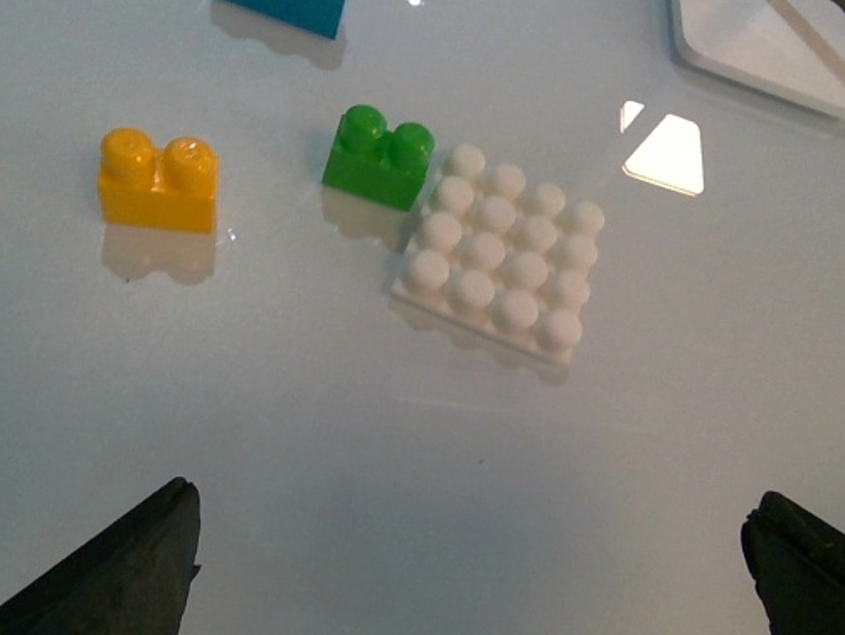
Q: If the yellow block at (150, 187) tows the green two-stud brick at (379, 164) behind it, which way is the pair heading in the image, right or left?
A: left
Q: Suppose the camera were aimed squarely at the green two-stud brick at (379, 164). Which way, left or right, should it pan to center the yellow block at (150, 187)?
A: left
